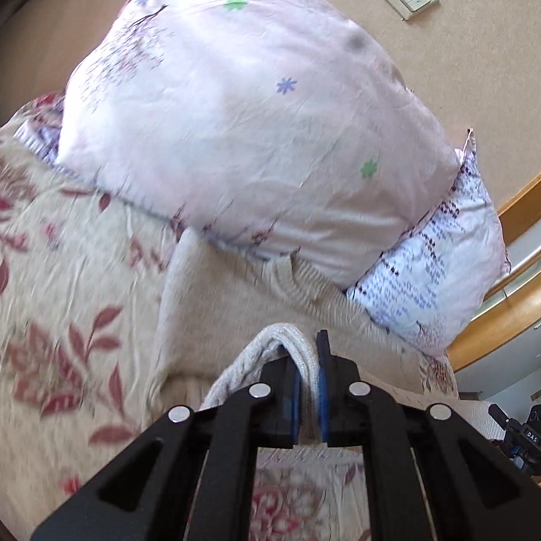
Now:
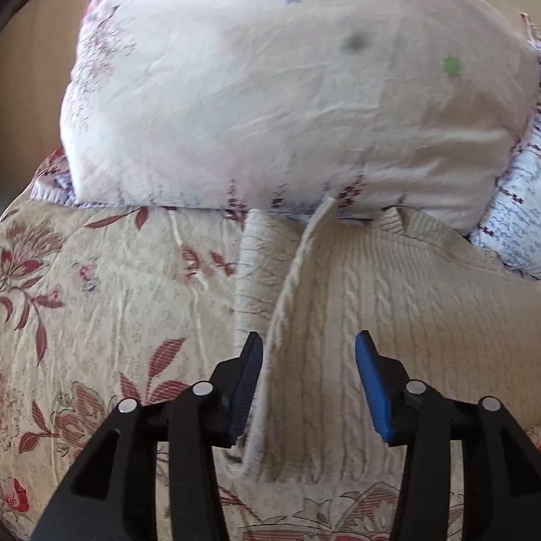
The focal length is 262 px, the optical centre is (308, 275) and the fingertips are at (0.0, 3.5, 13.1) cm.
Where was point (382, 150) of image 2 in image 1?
[292, 215]
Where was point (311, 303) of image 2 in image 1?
[213, 307]
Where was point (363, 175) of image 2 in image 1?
[273, 228]
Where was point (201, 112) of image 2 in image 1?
[184, 147]
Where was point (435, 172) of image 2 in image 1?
[327, 239]
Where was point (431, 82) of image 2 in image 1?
[348, 177]
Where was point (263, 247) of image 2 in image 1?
[189, 258]
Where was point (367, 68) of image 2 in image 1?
[304, 158]
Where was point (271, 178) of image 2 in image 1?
[211, 211]
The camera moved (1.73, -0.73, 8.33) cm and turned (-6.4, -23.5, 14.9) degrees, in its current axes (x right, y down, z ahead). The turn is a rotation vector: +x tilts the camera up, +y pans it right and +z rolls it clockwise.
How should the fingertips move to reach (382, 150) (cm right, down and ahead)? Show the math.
Same point in image 1: (292, 215)
Lens distortion: too large to triangulate
Depth ≈ 18.8 cm
Right of the camera ≈ 5.9 cm
Down from the camera ≈ -10.0 cm
From the fingertips = (right, down, depth) - fingertips = (5.9, -10.0, 18.8) - (0.0, 3.5, 13.1) = (5.9, -13.5, 5.7) cm
Between the fingers? no
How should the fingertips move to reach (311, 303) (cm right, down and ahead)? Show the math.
Same point in image 1: (213, 307)
Lens distortion: too large to triangulate
Depth ≈ 18.8 cm
Right of the camera = (x - centre x) · depth / focal length = (311 - 308) · 18.8 / 262 = 0.2 cm
Down from the camera = (y - centre y) · depth / focal length = (303 - 275) · 18.8 / 262 = 2.0 cm
From the fingertips = (right, down, depth) - fingertips = (0.2, 2.0, 18.8) - (0.0, 3.5, 13.1) = (0.2, -1.5, 5.7) cm
Between the fingers? no
